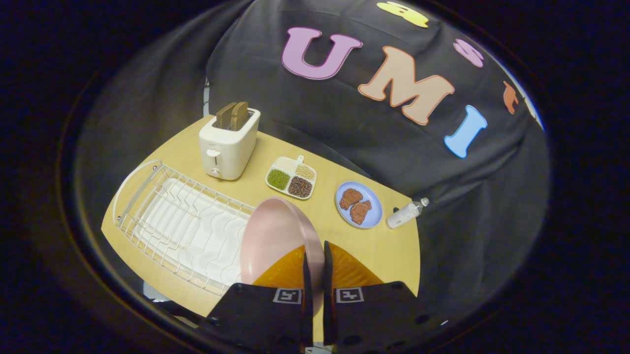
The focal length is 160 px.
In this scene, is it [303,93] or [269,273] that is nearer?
[269,273]

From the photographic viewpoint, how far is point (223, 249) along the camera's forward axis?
0.993 feet

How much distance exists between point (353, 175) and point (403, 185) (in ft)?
1.099

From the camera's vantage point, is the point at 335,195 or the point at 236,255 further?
the point at 335,195

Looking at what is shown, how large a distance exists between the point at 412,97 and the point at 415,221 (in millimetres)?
620

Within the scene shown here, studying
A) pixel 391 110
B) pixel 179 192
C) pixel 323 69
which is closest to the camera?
pixel 179 192

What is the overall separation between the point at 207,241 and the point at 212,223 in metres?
0.055

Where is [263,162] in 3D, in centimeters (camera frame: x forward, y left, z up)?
(54.9, 19.6, 8.5)

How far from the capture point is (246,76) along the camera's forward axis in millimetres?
525

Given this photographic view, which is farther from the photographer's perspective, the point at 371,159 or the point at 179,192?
the point at 371,159

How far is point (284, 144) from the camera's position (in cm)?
64.4

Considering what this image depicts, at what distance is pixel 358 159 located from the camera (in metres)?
0.782

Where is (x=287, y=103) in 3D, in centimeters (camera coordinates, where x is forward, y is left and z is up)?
(64.7, 13.9, 41.7)

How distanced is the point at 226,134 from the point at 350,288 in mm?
433

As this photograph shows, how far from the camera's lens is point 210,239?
1.000ft

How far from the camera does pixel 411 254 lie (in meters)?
0.491

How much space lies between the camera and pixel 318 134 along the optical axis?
750 millimetres

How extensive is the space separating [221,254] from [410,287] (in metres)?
0.628

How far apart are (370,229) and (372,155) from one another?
41.3 centimetres

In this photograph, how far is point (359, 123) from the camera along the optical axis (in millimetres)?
648

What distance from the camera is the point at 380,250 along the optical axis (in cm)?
47.3

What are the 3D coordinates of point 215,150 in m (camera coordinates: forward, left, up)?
(0.341, 0.258, 0.096)

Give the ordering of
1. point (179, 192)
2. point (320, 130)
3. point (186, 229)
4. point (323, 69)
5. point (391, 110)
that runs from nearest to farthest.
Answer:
point (186, 229)
point (179, 192)
point (323, 69)
point (391, 110)
point (320, 130)
